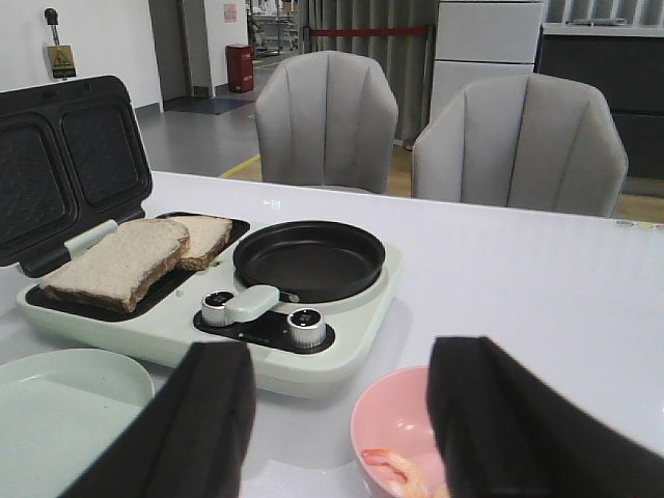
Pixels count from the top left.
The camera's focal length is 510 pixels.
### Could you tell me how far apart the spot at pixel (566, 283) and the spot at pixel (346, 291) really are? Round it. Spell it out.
Thirty-two centimetres

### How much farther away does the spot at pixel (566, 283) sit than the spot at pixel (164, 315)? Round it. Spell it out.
Seventeen centimetres

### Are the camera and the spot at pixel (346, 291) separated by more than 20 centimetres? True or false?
True

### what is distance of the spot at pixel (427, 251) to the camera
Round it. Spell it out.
Seventy-three centimetres

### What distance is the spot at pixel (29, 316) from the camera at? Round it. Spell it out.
Fifty centimetres

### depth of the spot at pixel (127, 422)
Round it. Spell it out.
Forty-three centimetres

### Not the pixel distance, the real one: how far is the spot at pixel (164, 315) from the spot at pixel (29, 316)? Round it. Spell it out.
Fourteen centimetres

